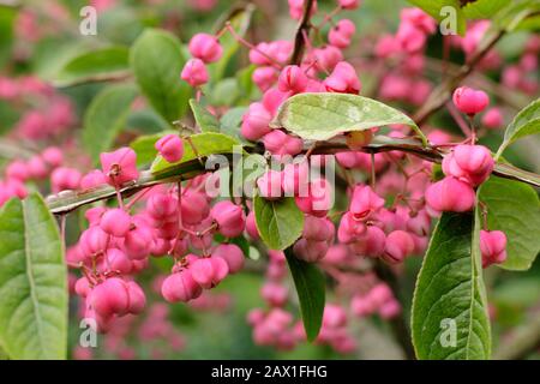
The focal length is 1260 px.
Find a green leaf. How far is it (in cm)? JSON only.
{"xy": [335, 115], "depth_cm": 32.2}
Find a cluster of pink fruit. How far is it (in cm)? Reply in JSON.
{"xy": [153, 238], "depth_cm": 34.5}
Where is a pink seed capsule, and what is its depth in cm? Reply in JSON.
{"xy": [450, 197], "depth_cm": 32.6}
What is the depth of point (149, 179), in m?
0.346
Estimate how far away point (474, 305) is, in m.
0.328
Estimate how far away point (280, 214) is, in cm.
33.8
